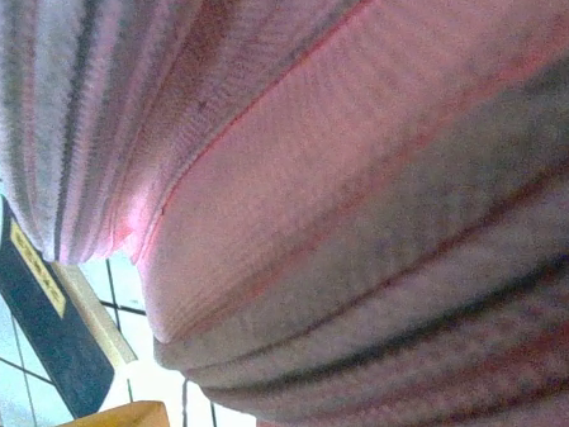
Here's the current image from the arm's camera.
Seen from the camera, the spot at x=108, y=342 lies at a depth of thirty-nine centimetres.
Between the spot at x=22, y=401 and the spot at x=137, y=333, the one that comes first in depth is the spot at x=137, y=333.
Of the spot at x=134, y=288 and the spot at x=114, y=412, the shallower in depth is the spot at x=114, y=412.
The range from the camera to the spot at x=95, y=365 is forty centimetres.
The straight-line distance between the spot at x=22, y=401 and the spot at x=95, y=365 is twenty-two centimetres.
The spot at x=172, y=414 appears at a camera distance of thirty-seven centimetres.
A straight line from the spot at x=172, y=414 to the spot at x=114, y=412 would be thirty-one centimetres long.
